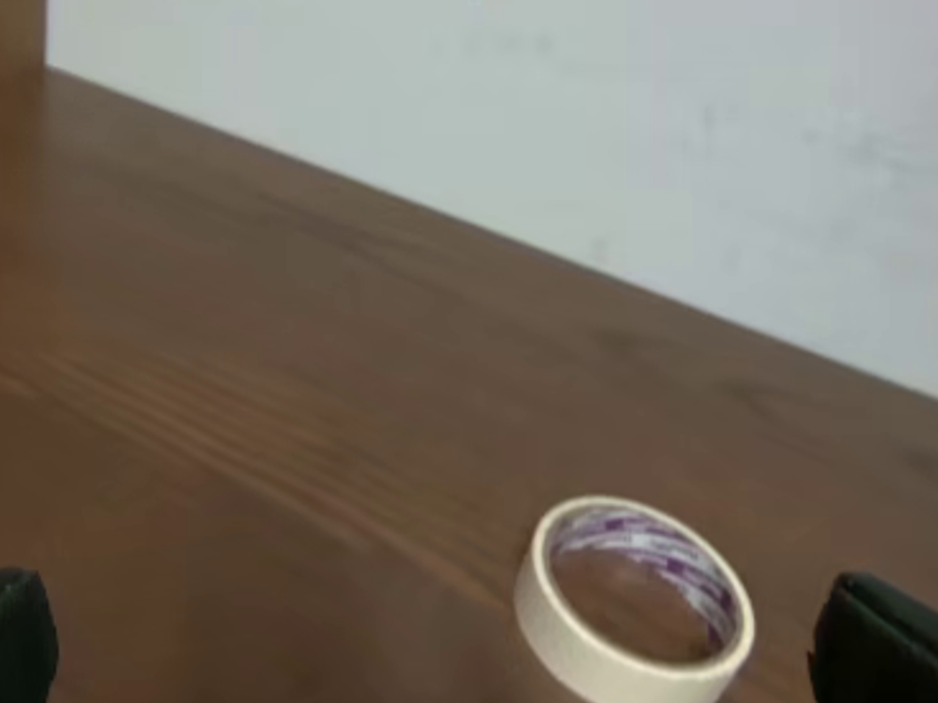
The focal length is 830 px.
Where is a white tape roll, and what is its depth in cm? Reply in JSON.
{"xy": [653, 691], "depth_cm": 29.1}
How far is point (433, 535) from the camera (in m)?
0.352
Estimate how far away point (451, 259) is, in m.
0.584
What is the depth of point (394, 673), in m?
0.290
